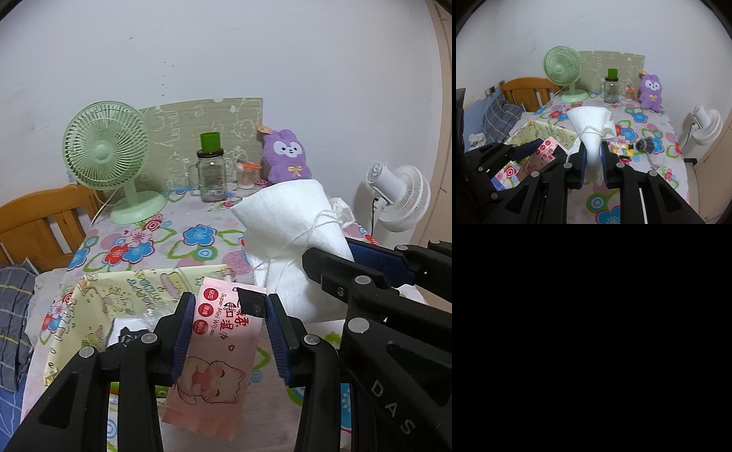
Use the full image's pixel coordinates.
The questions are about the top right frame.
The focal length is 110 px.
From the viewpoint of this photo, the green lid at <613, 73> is 50.3 cm away.
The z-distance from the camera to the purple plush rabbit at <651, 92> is 50.0 cm.
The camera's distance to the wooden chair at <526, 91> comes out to 85.1 cm.
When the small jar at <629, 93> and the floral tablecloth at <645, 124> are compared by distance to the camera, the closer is the floral tablecloth.
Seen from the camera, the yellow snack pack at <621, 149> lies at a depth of 30.3 cm.
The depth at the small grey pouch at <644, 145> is 29.5 cm.
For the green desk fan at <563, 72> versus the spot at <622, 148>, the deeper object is the green desk fan at <563, 72>.
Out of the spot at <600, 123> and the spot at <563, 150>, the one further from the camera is the spot at <563, 150>.
